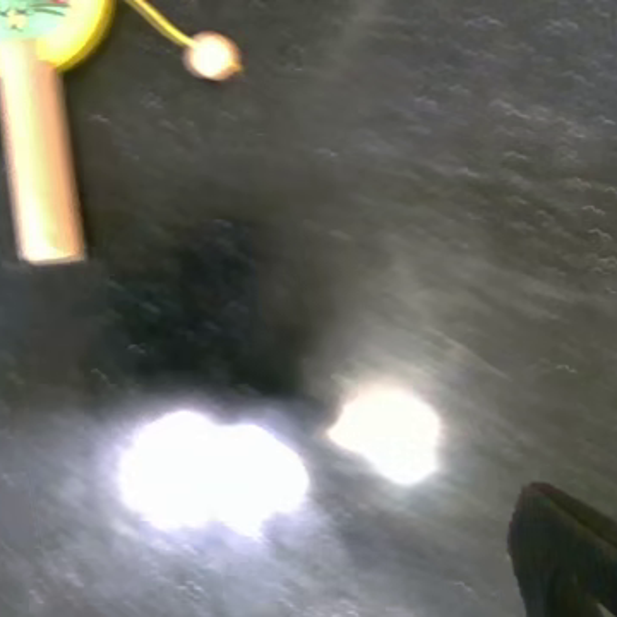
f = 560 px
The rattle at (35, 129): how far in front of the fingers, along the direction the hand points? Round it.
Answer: About 8 centimeters.
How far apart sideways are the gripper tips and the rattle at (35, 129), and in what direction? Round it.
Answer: It comes to 6 centimeters to the left.
